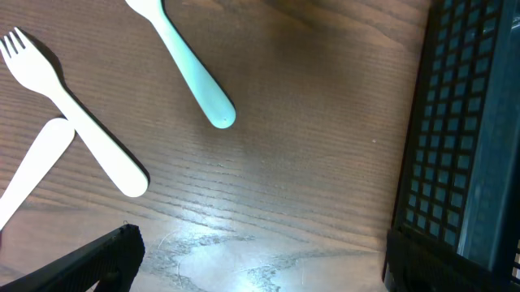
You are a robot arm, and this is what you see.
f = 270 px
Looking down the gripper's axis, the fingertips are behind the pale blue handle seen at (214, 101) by fourteen centimetres.
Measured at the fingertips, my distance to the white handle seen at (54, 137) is twenty centimetres.
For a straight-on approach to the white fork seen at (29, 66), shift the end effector eighteen centimetres to the left and four centimetres up.
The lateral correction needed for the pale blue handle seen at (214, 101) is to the left.
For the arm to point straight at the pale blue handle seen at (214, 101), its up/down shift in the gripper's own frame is one centimetre up.
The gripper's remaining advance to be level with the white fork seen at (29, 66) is thirteen centimetres.
